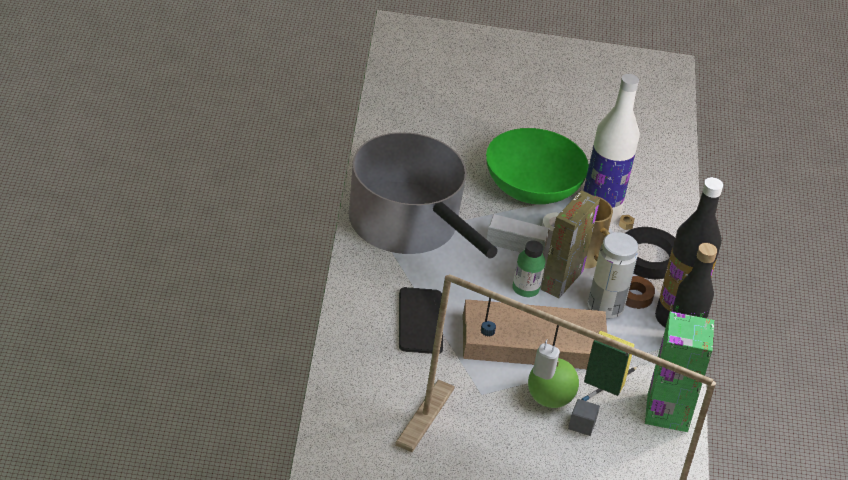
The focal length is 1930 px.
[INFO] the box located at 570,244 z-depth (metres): 3.3
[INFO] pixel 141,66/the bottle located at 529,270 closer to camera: bottle located at 529,270
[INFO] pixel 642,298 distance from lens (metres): 3.3
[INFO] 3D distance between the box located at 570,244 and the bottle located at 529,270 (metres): 0.1
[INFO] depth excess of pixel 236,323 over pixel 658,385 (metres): 1.2
